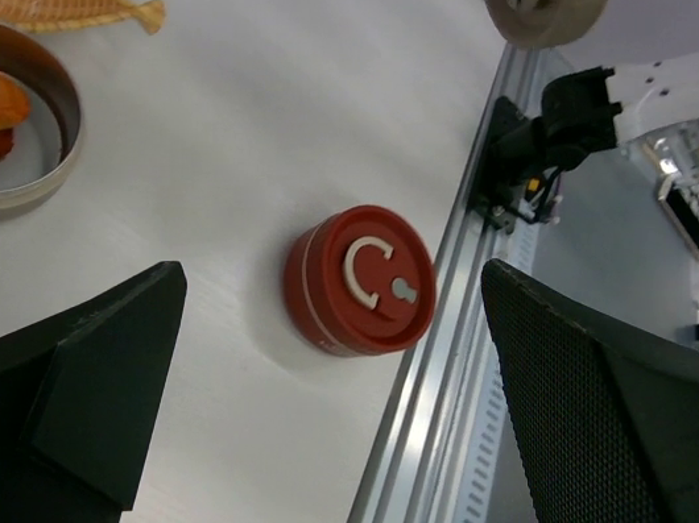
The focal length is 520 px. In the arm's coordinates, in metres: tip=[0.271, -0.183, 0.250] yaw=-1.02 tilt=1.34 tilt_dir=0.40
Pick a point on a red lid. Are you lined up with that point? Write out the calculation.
Red lid: pixel (375, 265)
Going straight down, the gripper lands at: (136, 361)
Gap right in the picture ≈ 0.154 m
Gap up in the picture ≈ 0.078 m
Picture right, in the arm's axes = (cos(yaw), sin(yaw)) = (cos(-1.02), sin(-1.02)) = (0.523, -0.852)
Picture up, in the arm's axes = (-sin(yaw), cos(yaw)) = (0.852, 0.523)
Move = gap right * picture right + gap up * picture up = 0.154 * (0.523, -0.852) + 0.078 * (0.852, 0.523) = (0.147, -0.090) m
New position = tip + move = (0.271, -0.183) + (0.147, -0.090) = (0.418, -0.273) m
Distance to move = sqrt(0.147^2 + (-0.090)^2) = 0.172 m
Lined up (within 0.02 m)? 0.172 >= 0.02, so no
